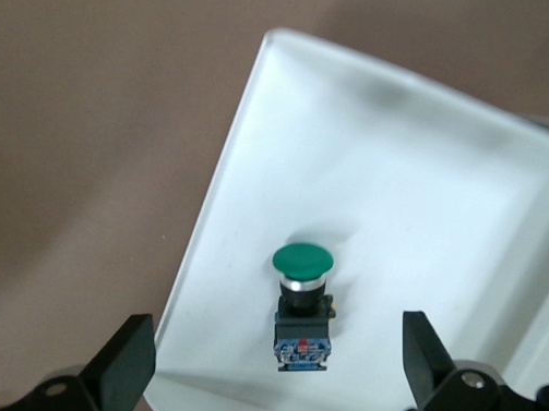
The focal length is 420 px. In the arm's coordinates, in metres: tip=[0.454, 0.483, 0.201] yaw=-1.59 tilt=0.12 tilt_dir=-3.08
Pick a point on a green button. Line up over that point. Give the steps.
Green button: pixel (301, 262)
Going straight down, the gripper lands at: (285, 215)
Gap right in the image: about 0.009 m
Gap up in the image: about -0.023 m
Image right, in the arm's axes = (cos(yaw), sin(yaw)) = (cos(-1.59), sin(-1.59)) = (-0.019, -1.000)
Image up, in the arm's axes = (-sin(yaw), cos(yaw)) = (1.000, -0.019)
Move = gap right * image right + gap up * image up = 0.009 * (-0.019, -1.000) + (-0.023) * (1.000, -0.019) = (-0.023, -0.009) m
New position = tip + move = (0.454, 0.483) + (-0.023, -0.009) = (0.431, 0.474) m
Length of the move = sqrt((-0.023)^2 + (-0.009)^2) = 0.025 m
Already lined up (within 0.02 m)? 0.025 >= 0.02, so no
